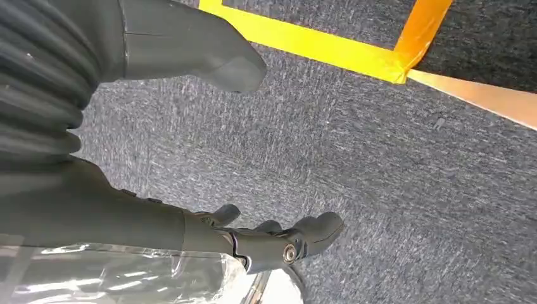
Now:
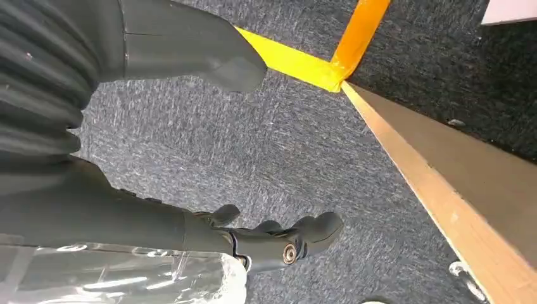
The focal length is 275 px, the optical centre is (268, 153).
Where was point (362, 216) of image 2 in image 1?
[436, 224]
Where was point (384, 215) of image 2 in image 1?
[464, 224]
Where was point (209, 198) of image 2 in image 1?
[263, 204]
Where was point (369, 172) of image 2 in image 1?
[444, 173]
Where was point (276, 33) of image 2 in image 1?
[331, 25]
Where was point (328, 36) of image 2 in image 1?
[391, 21]
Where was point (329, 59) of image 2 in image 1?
[392, 47]
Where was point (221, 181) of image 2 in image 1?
[275, 186]
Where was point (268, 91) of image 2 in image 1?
[323, 88]
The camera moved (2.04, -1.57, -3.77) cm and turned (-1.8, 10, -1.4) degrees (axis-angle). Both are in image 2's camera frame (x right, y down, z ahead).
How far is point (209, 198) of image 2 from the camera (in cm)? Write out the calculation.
Match in image 1: (263, 204)
Lens distortion: small
With the camera's turn undone = (263, 204) rotated by (1.8, -10, 1.4) degrees = (213, 195)
Disparity in x = 213 - 209 = 4 px, too small to triangulate
Depth by eye ≈ 80.5 cm
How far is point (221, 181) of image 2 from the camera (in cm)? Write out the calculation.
Match in image 1: (275, 186)
Lens distortion: small
With the camera's turn undone = (275, 186) rotated by (1.8, -10, 1.4) degrees = (226, 177)
Disparity in x = 226 - 221 = 5 px, too small to triangulate
Depth by eye ≈ 77.8 cm
